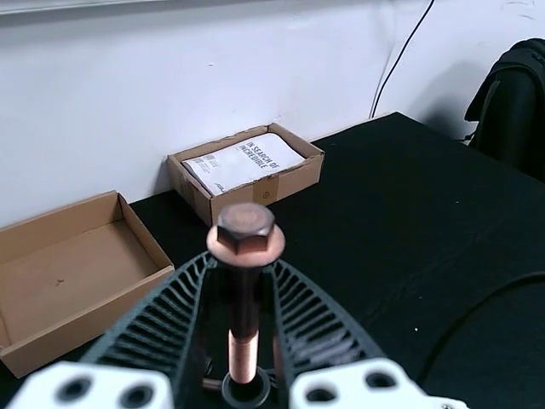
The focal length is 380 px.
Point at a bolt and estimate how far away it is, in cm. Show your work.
Pixel: (244, 223)
Edges: (217, 228), (272, 228)
Apparent size = 272 - 217 = 55 px
Physical size ~ 1.7 cm
Depth = focal length * physical size / apparent size = 380 * 1.7 / 55 = 11.7 cm
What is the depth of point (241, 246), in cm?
11.5
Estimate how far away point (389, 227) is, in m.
0.495
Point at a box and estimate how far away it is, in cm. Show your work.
Pixel: (277, 187)
Edges: (180, 193), (317, 148)
Apparent size = sqrt((317 - 180)**2 + (193 - 148)**2) = 144 px
Physical size ~ 19.9 cm
Depth = focal length * physical size / apparent size = 380 * 19.9 / 144 = 52.5 cm
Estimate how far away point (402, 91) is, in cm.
76.0
